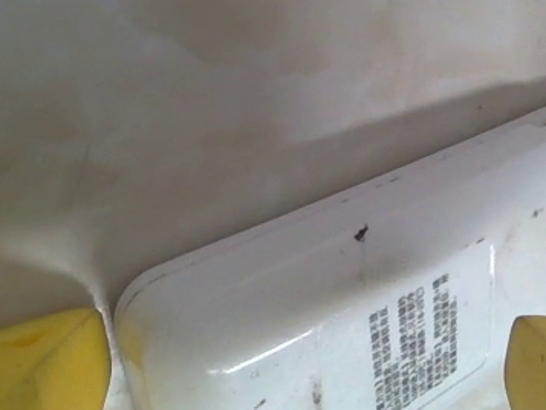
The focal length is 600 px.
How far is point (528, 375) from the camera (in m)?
0.086
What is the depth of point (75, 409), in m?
0.081
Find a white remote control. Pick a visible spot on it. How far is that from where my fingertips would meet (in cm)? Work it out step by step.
Where the fingertips would meet: pixel (308, 342), depth ≈ 9.4 cm
White remote control: pixel (331, 286), depth ≈ 9.8 cm
Forward = object depth - fingertip depth = 9.8 - 9.4 = 0.4 cm
Right of the fingertips ≈ 0.4 cm
Down from the fingertips ≈ -0.8 cm
Straight-line distance = sqrt(forward^2 + right^2 + down^2) = sqrt(0.4^2 + 0.4^2 + (-0.8)^2) = 1.0 cm
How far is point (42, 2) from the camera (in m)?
0.079
